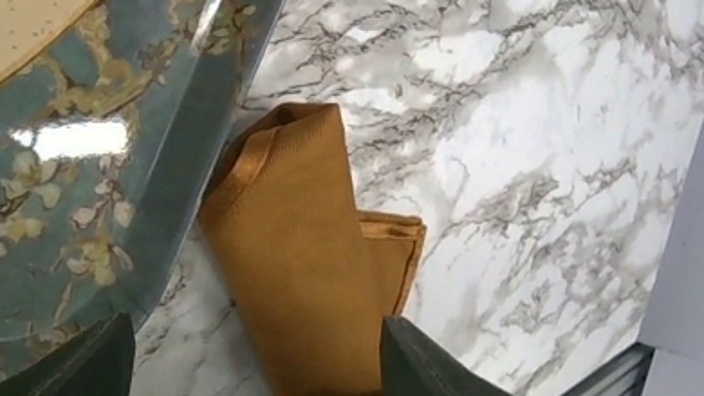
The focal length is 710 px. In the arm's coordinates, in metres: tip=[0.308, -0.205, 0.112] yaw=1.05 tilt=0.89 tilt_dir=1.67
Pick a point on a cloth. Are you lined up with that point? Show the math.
Cloth: pixel (318, 270)
Going straight down, the gripper lands at: (43, 218)
Error right in the picture ≈ 0.094 m
Error up in the picture ≈ -0.041 m
Picture right, in the arm's axes = (cos(yaw), sin(yaw)) = (cos(1.05), sin(1.05)) = (0.498, 0.867)
Picture up, in the arm's axes = (-sin(yaw), cos(yaw)) = (-0.867, 0.498)
Move = error right × picture right + error up × picture up = 0.094 × (0.498, 0.867) + (-0.041) × (-0.867, 0.498) = (0.082, 0.061) m
Target = tip + move = (0.308, -0.205) + (0.082, 0.061) = (0.390, -0.144) m
Length of the move = √(0.082² + 0.061²) = 0.102 m
Lined up (within 0.02 m)? 0.102 ≥ 0.02, so no
